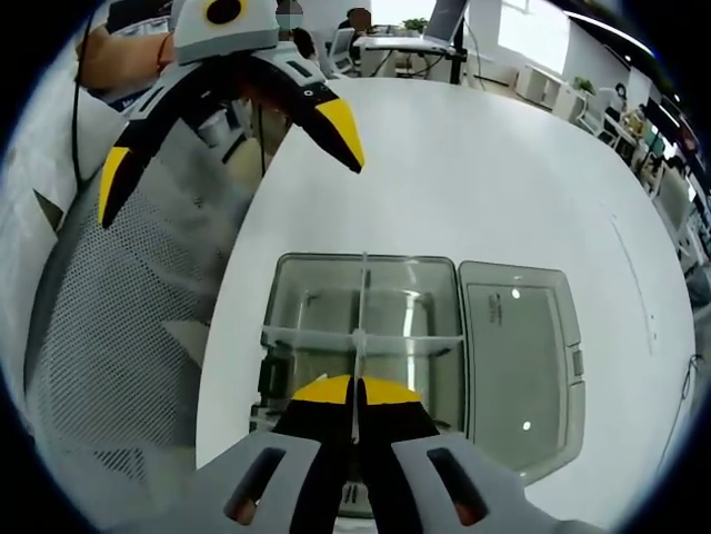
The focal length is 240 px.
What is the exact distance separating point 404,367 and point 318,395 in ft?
0.289

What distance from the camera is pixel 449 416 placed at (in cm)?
11.7

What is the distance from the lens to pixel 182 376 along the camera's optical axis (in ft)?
0.520

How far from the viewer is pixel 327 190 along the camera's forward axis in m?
0.250

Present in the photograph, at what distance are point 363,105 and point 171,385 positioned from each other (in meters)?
0.517

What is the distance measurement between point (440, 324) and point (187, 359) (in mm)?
225

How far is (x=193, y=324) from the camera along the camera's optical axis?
0.187 m

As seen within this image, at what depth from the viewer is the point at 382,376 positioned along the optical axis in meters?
0.154

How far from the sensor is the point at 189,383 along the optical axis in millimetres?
162

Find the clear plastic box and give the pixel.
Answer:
(291,292)

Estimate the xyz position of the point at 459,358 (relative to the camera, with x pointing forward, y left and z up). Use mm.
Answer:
(122, -60, -51)

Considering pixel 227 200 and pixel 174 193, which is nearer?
pixel 174 193

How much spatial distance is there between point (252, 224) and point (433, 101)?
44.1cm

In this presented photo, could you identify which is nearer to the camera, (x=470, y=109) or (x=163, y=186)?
(x=163, y=186)

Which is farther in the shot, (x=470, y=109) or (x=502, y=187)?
(x=470, y=109)

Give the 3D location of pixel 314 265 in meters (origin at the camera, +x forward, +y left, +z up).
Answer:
(0.156, 0.028, 0.004)

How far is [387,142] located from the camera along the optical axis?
29.4 centimetres

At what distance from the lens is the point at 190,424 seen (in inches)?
5.70
